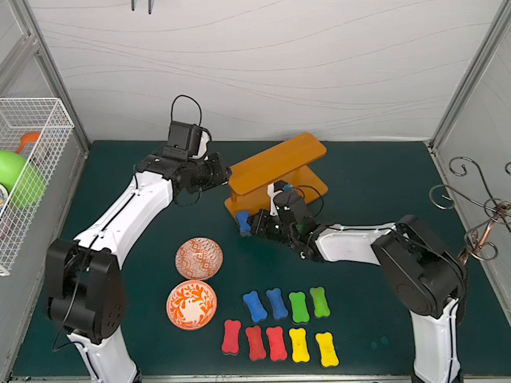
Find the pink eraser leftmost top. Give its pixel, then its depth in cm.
(231, 344), 82.2 cm
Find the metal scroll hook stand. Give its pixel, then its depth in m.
(480, 242), 0.723 m
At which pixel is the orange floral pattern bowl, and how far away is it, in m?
(191, 305), 0.886 m
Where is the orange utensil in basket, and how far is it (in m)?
(27, 138), 0.787 m
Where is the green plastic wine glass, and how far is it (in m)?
(11, 174), 0.642 m
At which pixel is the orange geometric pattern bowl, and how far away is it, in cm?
(197, 258), 95.9 cm
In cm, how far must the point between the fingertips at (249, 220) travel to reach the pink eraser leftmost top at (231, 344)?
30.8
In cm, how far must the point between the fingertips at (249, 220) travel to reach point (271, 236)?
12.2
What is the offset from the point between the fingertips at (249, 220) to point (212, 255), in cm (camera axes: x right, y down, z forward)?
-9.7, 9.0, -2.8
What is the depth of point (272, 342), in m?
0.824
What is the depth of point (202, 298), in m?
0.883
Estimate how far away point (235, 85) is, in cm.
111.0
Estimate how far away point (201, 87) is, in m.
1.104
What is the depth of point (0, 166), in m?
0.639
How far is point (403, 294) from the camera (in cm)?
55.6
